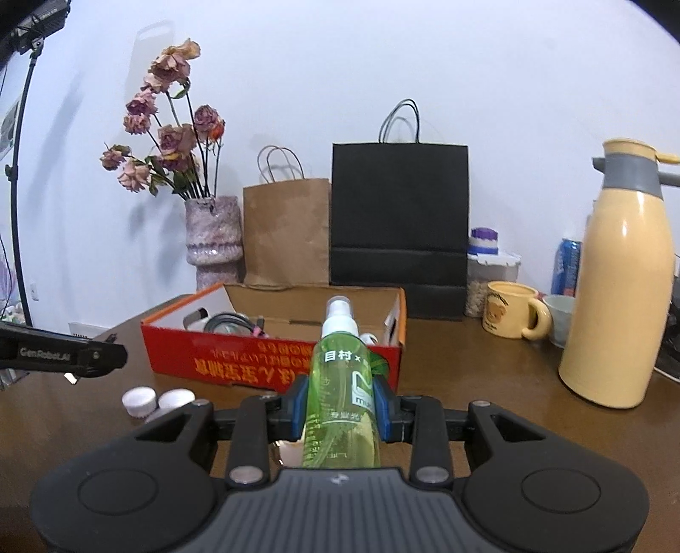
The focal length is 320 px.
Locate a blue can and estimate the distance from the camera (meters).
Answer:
(567, 266), 0.560 meters

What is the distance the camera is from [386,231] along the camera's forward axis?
56.1 cm

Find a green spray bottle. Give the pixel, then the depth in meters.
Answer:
(342,383), 0.122 meters

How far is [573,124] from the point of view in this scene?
1.630ft

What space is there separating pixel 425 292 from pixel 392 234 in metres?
0.124

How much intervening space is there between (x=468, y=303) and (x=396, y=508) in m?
0.584

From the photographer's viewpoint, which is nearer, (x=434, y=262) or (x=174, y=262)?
(x=434, y=262)

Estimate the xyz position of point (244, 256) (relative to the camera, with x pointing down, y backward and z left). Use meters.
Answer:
(-0.120, -0.719, 0.230)

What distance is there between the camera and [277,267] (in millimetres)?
665

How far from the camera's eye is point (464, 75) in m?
0.526

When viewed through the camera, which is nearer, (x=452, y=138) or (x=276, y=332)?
(x=276, y=332)

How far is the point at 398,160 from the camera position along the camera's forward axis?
521 millimetres

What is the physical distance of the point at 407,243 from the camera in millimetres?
558

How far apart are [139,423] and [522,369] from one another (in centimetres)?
47.7

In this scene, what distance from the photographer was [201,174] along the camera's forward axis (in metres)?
0.642

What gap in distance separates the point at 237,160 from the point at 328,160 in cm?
22.9

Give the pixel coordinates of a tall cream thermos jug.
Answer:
[624,277]

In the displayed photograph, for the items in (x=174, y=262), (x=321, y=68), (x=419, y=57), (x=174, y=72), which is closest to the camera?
(x=174, y=72)

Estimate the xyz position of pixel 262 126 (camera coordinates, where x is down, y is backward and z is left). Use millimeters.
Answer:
(-429, -648, 188)

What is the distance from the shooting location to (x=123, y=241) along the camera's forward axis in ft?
2.691
